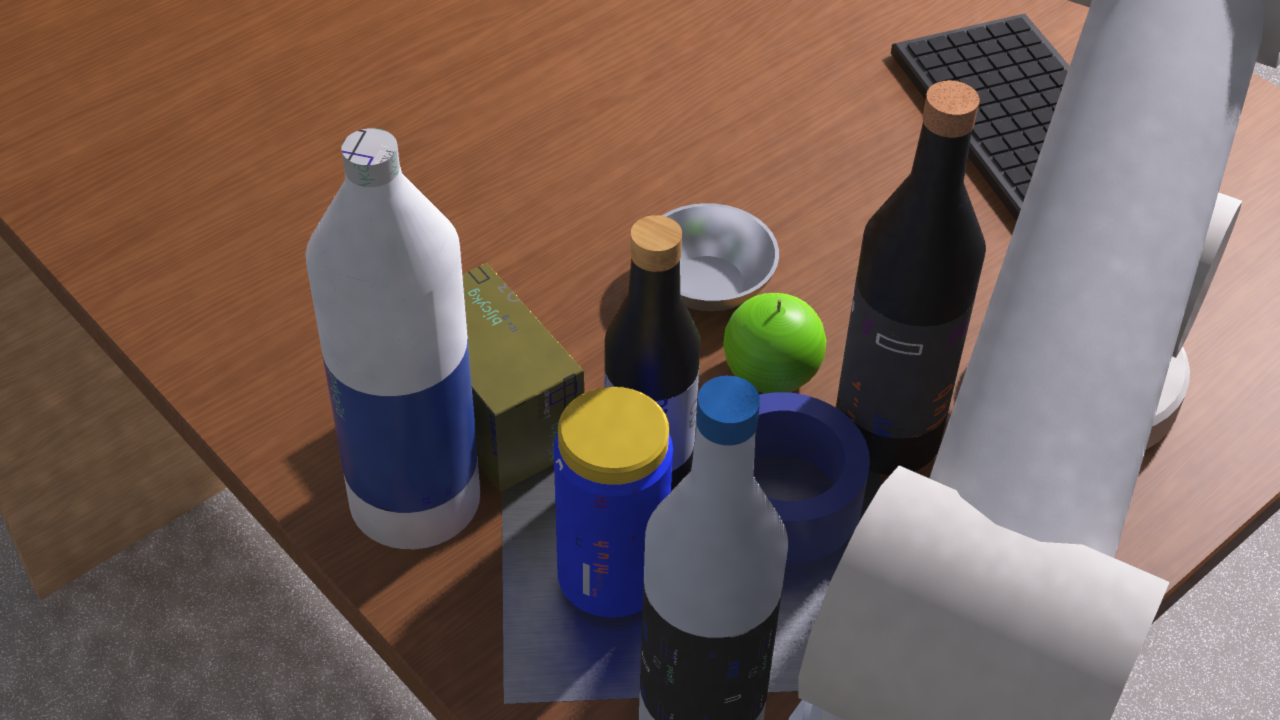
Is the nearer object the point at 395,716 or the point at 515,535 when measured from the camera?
the point at 515,535

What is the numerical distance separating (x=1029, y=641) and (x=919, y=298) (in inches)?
16.38

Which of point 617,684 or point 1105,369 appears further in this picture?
point 617,684

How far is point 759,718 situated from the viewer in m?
1.02

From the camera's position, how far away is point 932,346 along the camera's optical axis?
1.09 m

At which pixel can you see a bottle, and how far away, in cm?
(713,574), 88.3 cm

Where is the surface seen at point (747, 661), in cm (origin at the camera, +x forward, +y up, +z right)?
(94.4, -16.5, 5.9)

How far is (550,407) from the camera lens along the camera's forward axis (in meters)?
1.14

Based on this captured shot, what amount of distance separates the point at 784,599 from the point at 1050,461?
425 millimetres

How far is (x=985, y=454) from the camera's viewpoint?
2.360 ft

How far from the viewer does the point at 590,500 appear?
1007 mm

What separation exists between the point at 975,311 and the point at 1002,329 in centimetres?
54.1

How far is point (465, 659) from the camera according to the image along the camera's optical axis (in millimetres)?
1079

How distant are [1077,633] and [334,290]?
476 mm

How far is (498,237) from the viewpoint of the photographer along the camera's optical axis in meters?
1.33

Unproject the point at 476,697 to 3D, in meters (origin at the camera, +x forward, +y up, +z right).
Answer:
(1.061, -0.208, -0.101)

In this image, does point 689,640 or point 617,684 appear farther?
point 617,684

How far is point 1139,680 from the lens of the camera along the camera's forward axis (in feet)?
7.09
